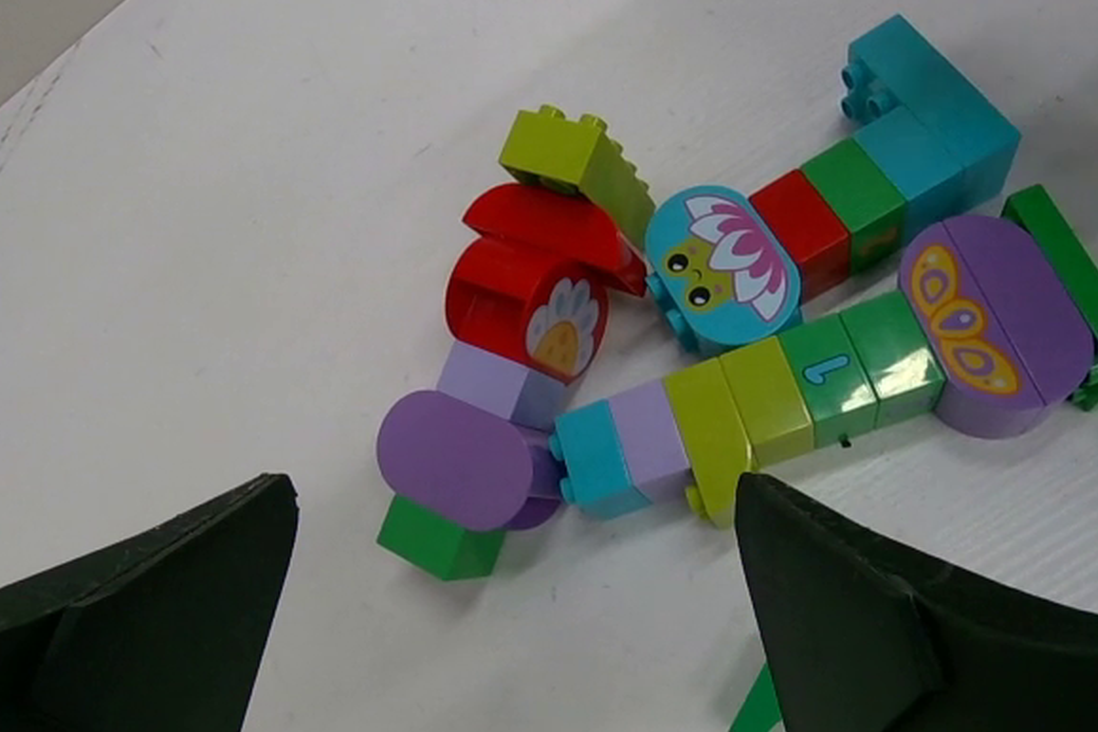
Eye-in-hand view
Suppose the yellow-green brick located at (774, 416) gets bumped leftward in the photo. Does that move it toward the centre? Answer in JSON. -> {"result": "yes"}
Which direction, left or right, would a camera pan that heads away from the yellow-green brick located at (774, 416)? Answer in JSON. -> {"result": "left"}
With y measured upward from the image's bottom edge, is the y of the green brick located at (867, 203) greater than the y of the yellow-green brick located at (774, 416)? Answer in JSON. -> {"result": "yes"}
